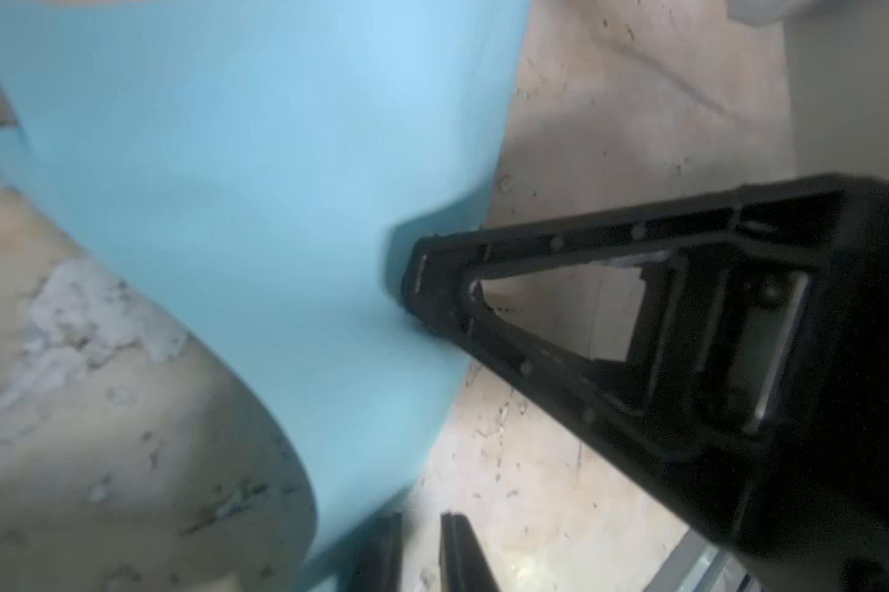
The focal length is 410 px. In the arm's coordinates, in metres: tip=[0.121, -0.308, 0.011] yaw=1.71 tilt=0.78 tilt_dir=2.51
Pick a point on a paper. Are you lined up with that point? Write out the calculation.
Paper: pixel (264, 123)
Spot straight below the gripper: (414, 524)
Gap right in the picture ≈ -0.038 m
Gap up in the picture ≈ 0.081 m
Picture right, in the arm's axes = (cos(yaw), sin(yaw)) = (cos(1.71), sin(1.71)) = (-0.139, 0.990)
Picture up, in the arm's axes = (-sin(yaw), cos(yaw)) = (-0.990, -0.139)
Move = gap right · picture right + gap up · picture up = -0.038 · (-0.139, 0.990) + 0.081 · (-0.990, -0.139) = (-0.075, -0.049) m
Target = tip + move = (0.121, -0.308) + (-0.075, -0.049) = (0.046, -0.357) m
Length of the move = √((-0.075)² + (-0.049)²) = 0.090 m
Lined up (within 0.02 m)? 0.090 ≥ 0.02, so no
